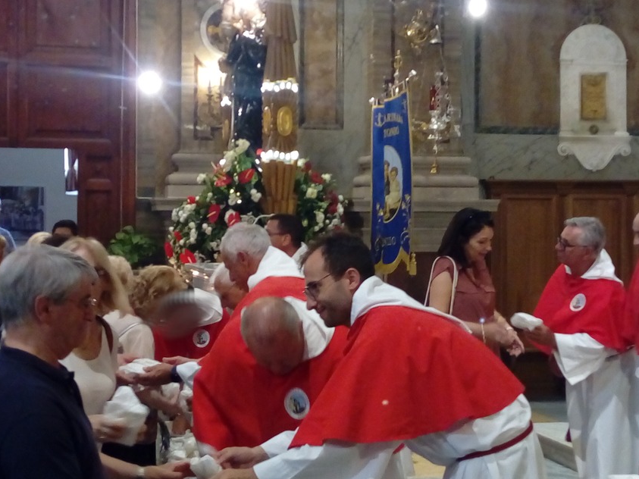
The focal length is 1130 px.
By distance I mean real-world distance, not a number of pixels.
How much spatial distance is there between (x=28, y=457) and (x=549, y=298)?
14.9 feet

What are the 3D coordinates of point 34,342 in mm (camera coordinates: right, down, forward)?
(-686, 248, 2706)

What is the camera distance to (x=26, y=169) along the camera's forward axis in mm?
11345

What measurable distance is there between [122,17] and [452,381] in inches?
334

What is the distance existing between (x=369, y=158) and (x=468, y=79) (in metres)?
1.47

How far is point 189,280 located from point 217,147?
11.3 ft

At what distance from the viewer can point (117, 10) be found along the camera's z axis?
435 inches

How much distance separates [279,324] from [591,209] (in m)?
8.89

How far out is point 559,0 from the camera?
1216 cm

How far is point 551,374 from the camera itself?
452 inches

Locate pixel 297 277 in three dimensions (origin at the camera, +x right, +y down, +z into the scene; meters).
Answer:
(-0.09, 0.16, 4.83)

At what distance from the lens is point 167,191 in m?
10.8

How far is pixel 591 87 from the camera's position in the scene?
12.1 m

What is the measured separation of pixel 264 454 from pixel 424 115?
817 centimetres

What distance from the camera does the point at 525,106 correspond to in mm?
12083

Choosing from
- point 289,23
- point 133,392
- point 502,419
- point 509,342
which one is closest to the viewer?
point 502,419

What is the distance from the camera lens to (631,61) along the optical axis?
12249 millimetres

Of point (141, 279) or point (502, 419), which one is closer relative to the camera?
point (502, 419)

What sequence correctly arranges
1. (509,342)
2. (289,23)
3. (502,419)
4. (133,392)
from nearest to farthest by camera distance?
(502,419) < (133,392) < (509,342) < (289,23)

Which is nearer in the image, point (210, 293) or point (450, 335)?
point (450, 335)

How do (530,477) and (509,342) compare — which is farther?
(509,342)

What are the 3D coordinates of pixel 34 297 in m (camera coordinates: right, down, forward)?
(-0.68, 0.14, 2.66)

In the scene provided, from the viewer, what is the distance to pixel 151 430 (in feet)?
18.2
